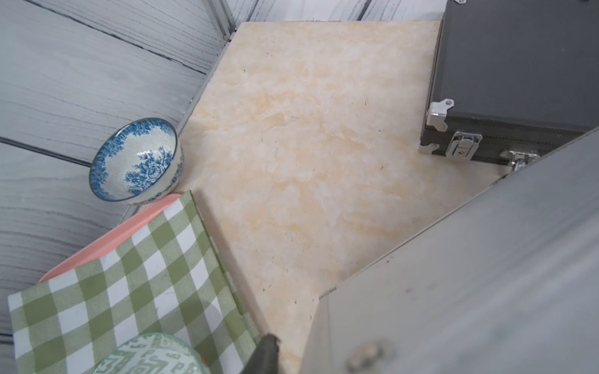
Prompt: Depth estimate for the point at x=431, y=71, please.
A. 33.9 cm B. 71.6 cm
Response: A.

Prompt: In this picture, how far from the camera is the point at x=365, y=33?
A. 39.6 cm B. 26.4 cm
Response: A.

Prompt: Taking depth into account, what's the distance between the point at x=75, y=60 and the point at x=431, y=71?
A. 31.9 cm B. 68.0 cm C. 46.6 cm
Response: C.

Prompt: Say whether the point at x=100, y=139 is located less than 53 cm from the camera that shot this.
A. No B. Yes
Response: B.

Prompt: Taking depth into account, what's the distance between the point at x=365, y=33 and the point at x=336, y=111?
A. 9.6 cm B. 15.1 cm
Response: B.

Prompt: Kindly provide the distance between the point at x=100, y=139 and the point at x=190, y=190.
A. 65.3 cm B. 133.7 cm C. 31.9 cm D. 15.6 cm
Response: D.

